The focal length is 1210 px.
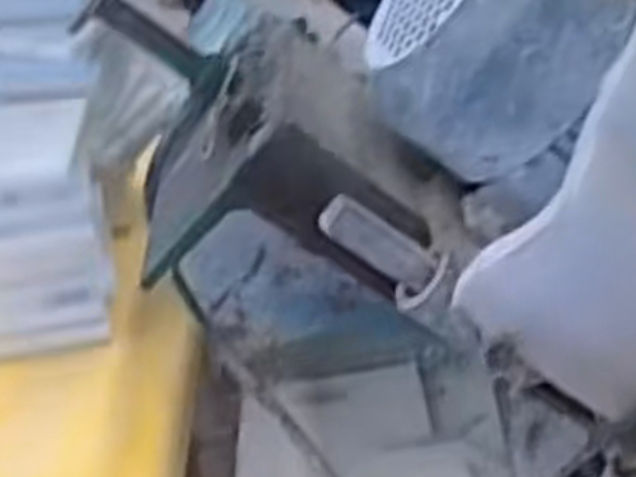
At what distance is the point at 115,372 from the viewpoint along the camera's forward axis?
85.2 centimetres

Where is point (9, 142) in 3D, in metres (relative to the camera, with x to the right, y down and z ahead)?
(-0.210, -0.065, 0.844)

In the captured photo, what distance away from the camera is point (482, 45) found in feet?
1.909

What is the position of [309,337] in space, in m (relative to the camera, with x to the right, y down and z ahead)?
(-0.006, 0.073, 0.896)

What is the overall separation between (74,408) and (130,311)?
12.0cm

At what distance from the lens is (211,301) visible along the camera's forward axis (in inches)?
34.77

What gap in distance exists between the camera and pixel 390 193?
2.120 ft

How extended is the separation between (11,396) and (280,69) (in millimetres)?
328

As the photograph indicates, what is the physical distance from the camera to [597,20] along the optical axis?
0.583 m

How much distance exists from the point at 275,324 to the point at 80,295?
5.55 inches

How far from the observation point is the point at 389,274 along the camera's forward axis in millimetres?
602

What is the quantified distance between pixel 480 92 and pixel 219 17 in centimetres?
30.7

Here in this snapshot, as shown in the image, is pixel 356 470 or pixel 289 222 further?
pixel 356 470

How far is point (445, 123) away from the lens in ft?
1.995

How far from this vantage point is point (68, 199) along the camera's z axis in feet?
2.717

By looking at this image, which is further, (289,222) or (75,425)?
(75,425)

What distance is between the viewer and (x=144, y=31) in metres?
0.654

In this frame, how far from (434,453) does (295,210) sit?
0.275 m

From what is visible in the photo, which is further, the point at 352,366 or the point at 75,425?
the point at 352,366

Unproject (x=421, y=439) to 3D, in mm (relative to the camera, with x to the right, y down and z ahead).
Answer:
(74, 144, 857)

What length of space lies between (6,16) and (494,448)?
46.5 cm

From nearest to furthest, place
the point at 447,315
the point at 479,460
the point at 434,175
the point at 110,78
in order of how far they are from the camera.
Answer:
the point at 447,315 → the point at 434,175 → the point at 479,460 → the point at 110,78

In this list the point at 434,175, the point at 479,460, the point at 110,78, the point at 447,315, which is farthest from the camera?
the point at 110,78
